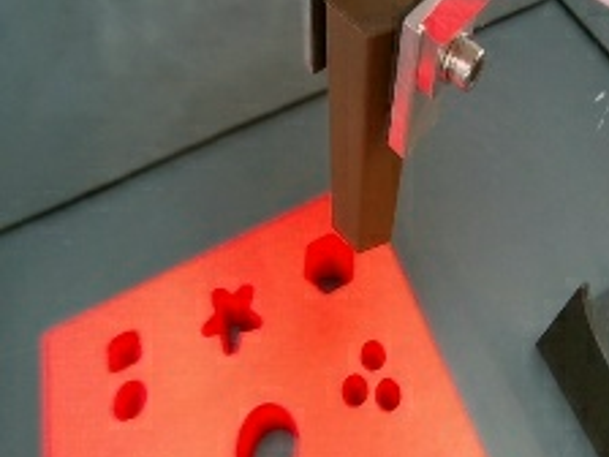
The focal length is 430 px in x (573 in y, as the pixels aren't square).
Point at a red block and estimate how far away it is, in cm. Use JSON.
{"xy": [167, 390], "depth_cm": 25.8}
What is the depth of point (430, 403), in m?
0.255
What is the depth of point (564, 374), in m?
0.298
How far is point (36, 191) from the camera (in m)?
0.363
